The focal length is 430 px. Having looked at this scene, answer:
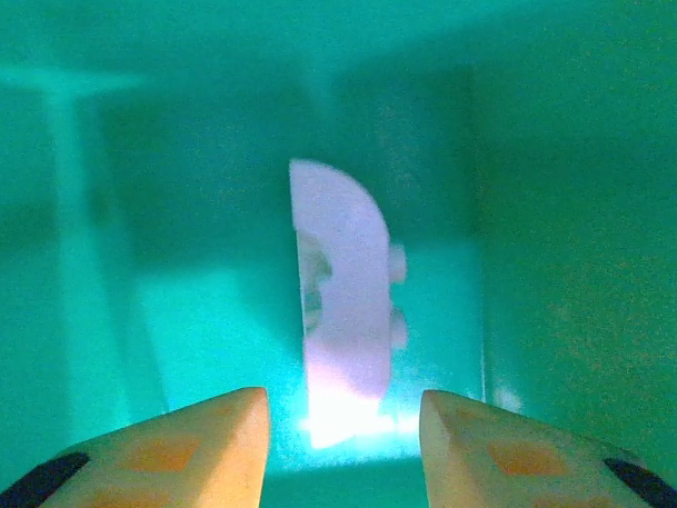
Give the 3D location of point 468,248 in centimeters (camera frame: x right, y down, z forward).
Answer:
(3.7, -0.2, 12.2)

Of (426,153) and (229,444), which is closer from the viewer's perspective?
(229,444)

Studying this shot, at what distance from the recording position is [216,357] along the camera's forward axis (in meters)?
0.126

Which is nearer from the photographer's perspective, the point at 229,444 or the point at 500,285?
the point at 229,444

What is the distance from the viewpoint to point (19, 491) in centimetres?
5.4

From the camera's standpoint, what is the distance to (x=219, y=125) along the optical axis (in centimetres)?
10.8

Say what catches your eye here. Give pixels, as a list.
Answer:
- white lego (344,288)

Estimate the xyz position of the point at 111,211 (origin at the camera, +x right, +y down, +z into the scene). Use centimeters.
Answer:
(-5.8, -1.1, 11.1)

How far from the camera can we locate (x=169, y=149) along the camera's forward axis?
109mm

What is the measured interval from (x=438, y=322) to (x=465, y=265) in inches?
0.74

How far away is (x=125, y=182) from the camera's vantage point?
11.0 cm

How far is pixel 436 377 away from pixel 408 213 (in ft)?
0.168

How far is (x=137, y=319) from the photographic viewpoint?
11.9 centimetres

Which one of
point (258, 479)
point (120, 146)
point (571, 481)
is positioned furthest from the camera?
point (120, 146)

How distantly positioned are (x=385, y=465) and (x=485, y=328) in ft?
0.183

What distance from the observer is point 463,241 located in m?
0.121

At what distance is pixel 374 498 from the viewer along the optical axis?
14.3 centimetres

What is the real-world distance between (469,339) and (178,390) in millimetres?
88
